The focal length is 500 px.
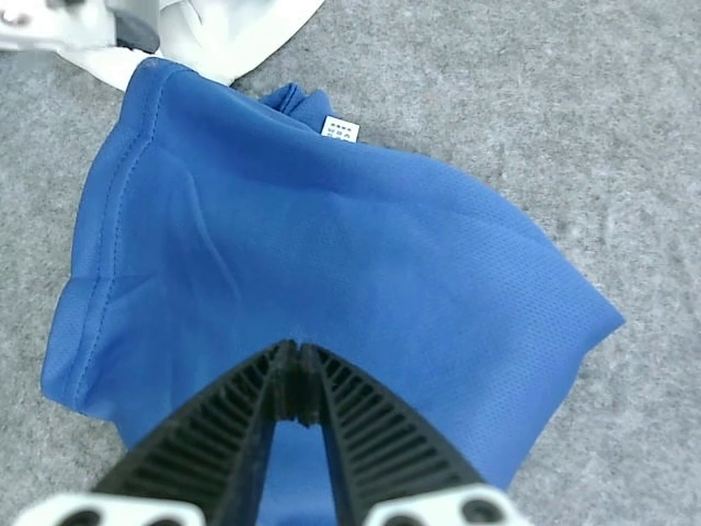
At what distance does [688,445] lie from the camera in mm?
180

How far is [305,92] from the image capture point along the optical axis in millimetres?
232

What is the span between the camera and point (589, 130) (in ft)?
0.71

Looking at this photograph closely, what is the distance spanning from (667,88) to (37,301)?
291mm

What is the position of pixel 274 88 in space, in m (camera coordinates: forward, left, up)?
(0.235, 0.032, 0.079)

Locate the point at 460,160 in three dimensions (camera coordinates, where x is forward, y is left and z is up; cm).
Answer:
(21.7, -5.1, 4.2)

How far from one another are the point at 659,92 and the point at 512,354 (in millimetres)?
152

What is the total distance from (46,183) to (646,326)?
0.27 m

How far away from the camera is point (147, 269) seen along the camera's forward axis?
0.606 ft

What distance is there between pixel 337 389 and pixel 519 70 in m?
0.18

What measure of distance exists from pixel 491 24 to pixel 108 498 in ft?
0.79

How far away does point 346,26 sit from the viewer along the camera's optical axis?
0.788 feet

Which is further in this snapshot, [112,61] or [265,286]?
[112,61]

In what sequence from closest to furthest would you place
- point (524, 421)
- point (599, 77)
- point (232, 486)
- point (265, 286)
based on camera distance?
1. point (232, 486)
2. point (524, 421)
3. point (265, 286)
4. point (599, 77)

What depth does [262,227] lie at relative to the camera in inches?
7.15

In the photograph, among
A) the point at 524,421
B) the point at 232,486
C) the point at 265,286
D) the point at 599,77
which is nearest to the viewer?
the point at 232,486

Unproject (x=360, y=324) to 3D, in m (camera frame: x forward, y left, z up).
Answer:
(0.168, -0.006, -0.023)

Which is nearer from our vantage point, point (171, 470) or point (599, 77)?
point (171, 470)

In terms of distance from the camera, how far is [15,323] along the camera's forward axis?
0.21 meters

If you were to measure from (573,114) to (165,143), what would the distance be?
0.17m

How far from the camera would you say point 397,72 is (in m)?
0.23

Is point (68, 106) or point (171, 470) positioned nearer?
point (171, 470)

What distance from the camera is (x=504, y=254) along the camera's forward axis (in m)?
0.15
